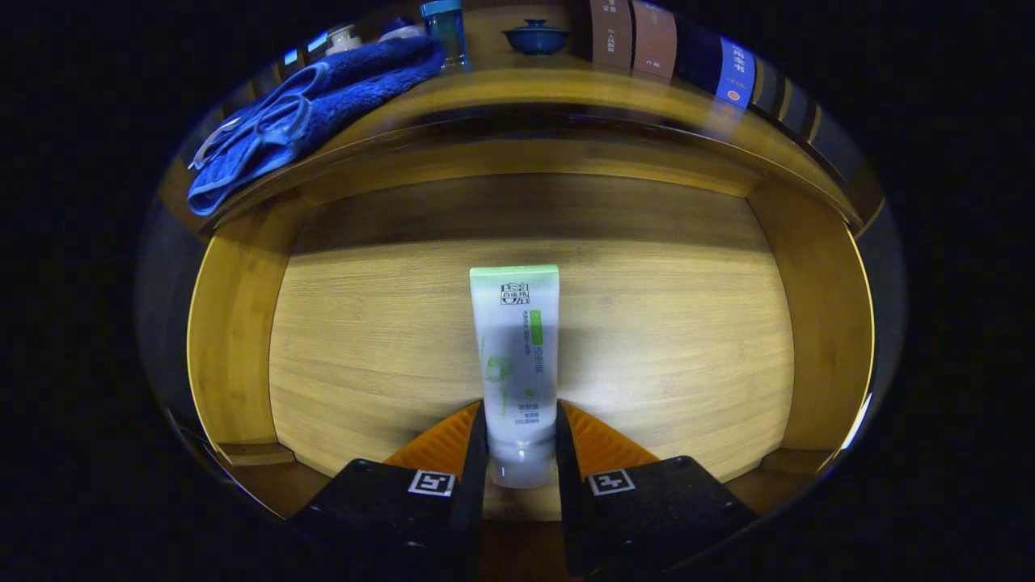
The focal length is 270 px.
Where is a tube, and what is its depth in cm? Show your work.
Position in the image: (515, 455)
Endpoints: (482, 378), (556, 375)
Apparent span = √((556 - 482)² + (378 - 375)²) = 74 px
Physical span ≈ 3.3 cm
Distance = focal length × physical span / apparent span = 270 × 3.3 / 74 = 12.0 cm
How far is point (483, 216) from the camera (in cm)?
17.8
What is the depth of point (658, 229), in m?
0.17
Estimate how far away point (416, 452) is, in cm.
8.2
